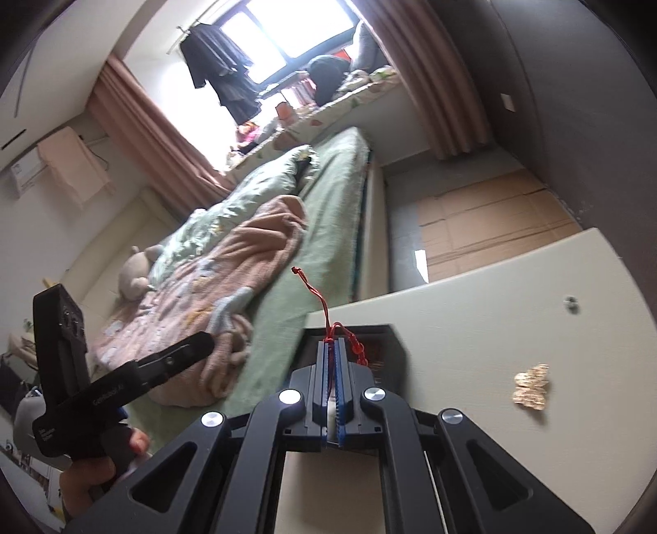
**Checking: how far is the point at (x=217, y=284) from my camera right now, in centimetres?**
50.7 cm

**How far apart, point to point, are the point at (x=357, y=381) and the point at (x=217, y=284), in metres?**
0.489 m

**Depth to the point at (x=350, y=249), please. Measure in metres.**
0.630 m

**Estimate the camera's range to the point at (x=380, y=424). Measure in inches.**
2.7 in

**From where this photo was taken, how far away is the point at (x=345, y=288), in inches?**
21.2 in

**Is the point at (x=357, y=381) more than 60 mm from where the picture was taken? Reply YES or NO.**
YES

